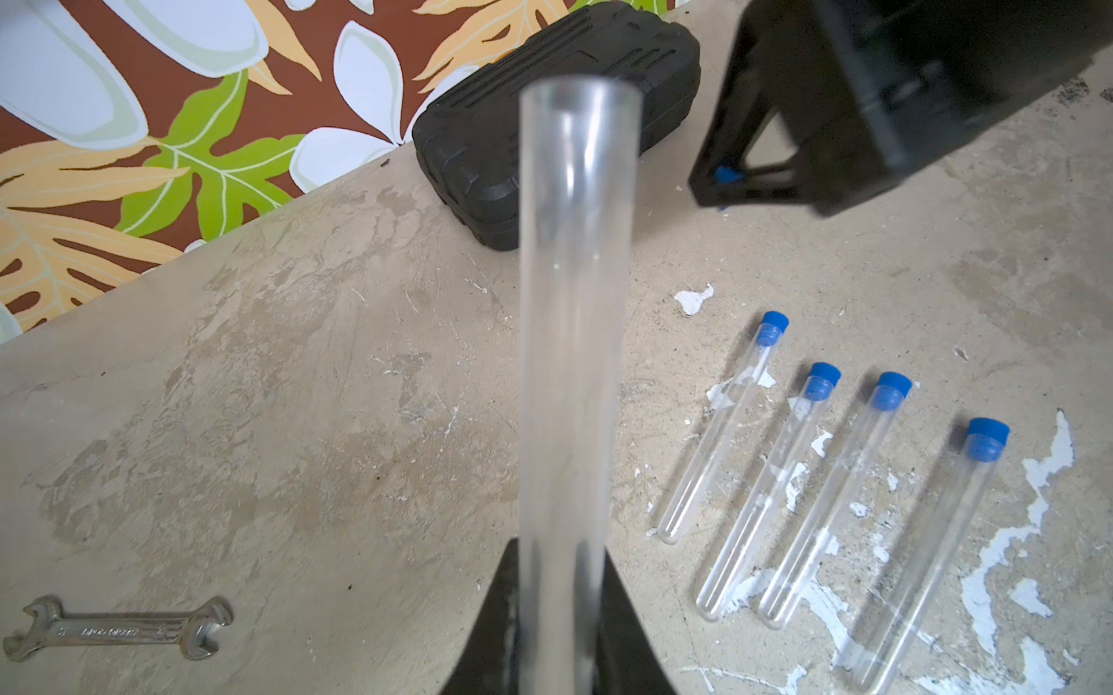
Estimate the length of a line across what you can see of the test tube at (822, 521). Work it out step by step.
Physical size ≈ 15.9 cm
Edge pixels: (768, 625), (899, 374)
Size in the image = √((899 - 768)² + (625 - 374)²) = 283 px
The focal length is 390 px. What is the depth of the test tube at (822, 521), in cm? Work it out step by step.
Distance from the camera = focal length · physical size / size in the image = 390 · 15.9 / 283 = 21.9 cm
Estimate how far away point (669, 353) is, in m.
0.28
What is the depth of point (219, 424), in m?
0.30
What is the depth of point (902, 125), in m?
0.09
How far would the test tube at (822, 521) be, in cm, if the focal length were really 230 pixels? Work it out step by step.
Distance from the camera = focal length · physical size / size in the image = 230 · 15.9 / 283 = 12.9 cm
